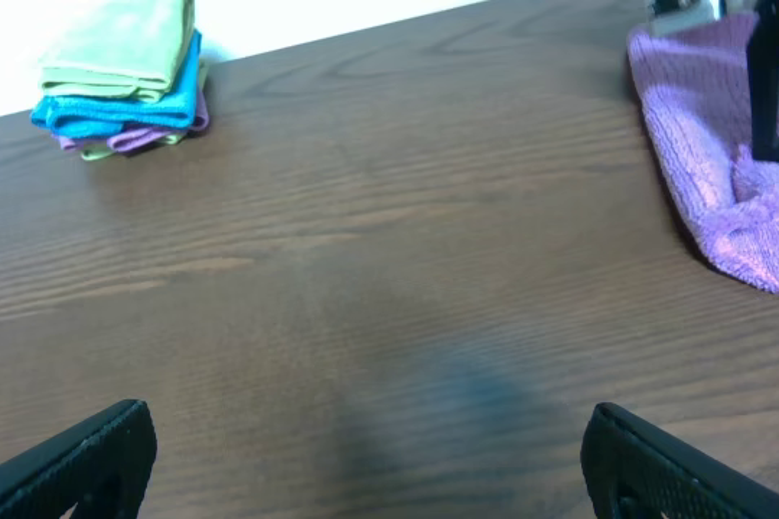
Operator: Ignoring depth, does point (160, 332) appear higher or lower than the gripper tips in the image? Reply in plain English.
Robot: In the image, point (160, 332) appears higher than the gripper tips.
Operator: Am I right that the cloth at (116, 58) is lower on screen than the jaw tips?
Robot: No.
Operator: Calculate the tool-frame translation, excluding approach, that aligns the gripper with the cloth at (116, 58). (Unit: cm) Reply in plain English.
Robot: In the gripper frame, pointing the fingers straight at the cloth at (116, 58) calls for a shift of 20.4 centimetres to the left and 5.3 centimetres up.
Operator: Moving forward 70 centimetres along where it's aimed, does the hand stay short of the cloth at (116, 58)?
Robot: No.
